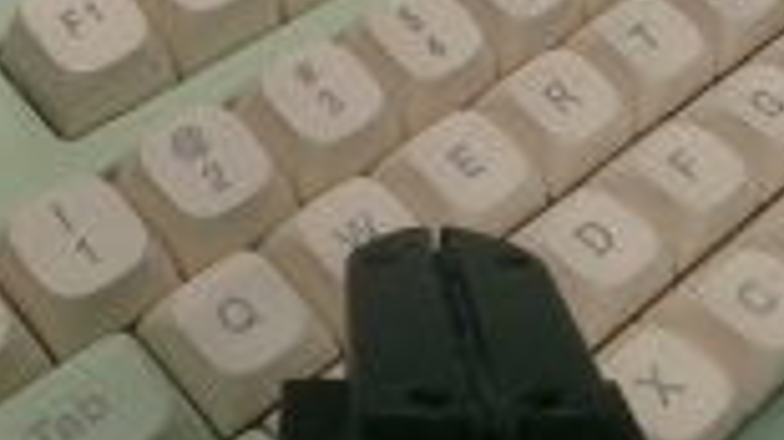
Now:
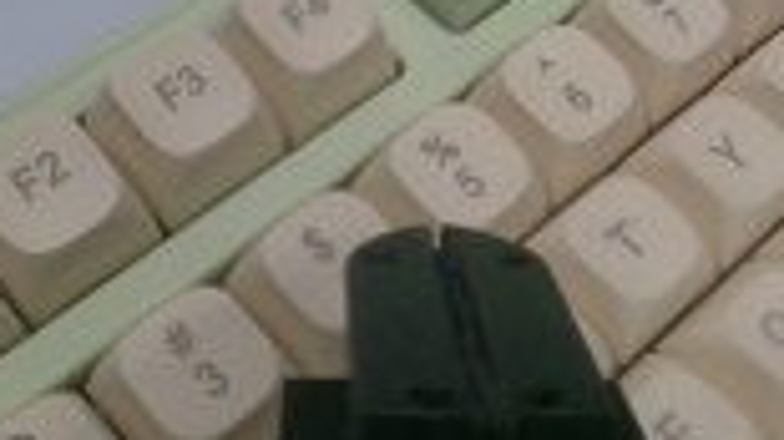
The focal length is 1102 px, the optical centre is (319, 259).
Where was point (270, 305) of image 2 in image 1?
[375, 58]
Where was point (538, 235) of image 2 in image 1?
[577, 33]
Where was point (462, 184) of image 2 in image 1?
out of view
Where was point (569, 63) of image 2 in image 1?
out of view
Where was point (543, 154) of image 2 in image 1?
out of view
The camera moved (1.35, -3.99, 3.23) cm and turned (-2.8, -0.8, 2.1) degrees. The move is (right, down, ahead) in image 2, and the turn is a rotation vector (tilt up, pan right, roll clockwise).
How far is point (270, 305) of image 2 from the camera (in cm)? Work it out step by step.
Match in image 1: (375, 58)
Lens distortion: small
Without the rotation = (375, 58) rotated by (2.8, 0.8, -2.1) degrees = (383, -1)
Parallax in y = -1 - 305 = -306 px
Pixels from centre = -1 - 259 = -260 px
Depth = (focal length × move down - pixels from centre × move ahead) / parallax = (1102 × (-3.99) - (-260) × 3.23) / (-306) = (-4396.98 - (-839.8)) / (-306) = -3557.18 / (-306) = 11.6 cm
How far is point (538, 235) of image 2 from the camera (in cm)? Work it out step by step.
Match in image 1: (577, 33)
Lens distortion: small
Without the rotation = (577, 33) rotated by (2.8, 0.8, -2.1) degrees = (587, -34)
Parallax in y = -34 - 235 = -269 px
Pixels from centre = -34 - 259 = -293 px
Depth = (focal length × move down - pixels from centre × move ahead) / parallax = (1102 × (-3.99) - (-293) × 3.23) / (-269) = (-4396.98 - (-946.39)) / (-269) = -3450.59 / (-269) = 12.8 cm
